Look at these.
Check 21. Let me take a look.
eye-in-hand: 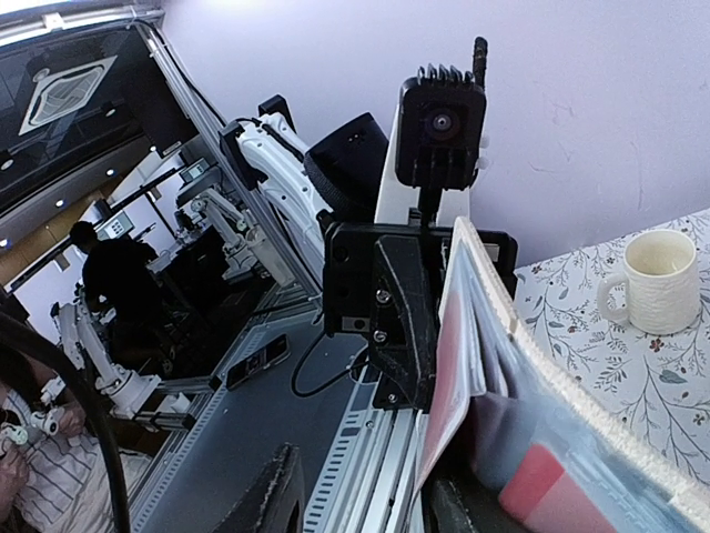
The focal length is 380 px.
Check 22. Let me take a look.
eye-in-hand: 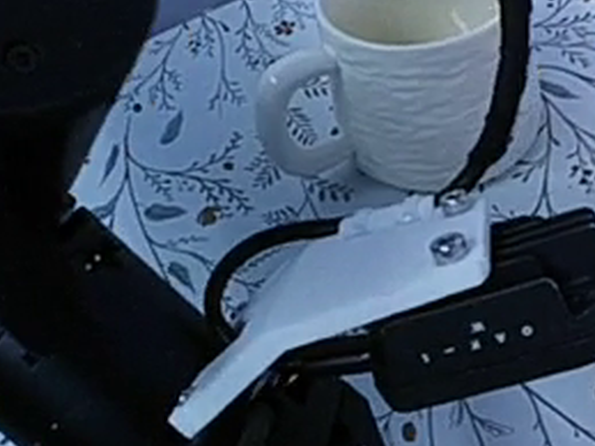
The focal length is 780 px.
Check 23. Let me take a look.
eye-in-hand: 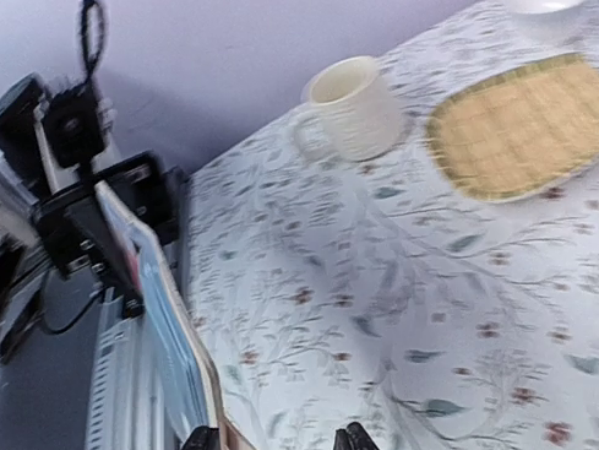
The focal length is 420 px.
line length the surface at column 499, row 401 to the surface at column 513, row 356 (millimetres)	34
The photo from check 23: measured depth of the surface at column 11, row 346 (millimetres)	636
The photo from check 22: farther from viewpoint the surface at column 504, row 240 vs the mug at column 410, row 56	mug at column 410, row 56
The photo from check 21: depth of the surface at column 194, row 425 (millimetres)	677
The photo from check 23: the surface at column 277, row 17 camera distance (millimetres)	618
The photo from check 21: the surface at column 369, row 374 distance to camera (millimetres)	562
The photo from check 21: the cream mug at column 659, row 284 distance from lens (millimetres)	303
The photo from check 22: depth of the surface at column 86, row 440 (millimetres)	165
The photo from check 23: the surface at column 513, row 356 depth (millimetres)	257
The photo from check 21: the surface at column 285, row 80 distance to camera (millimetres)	590
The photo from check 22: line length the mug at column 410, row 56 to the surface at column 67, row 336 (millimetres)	186
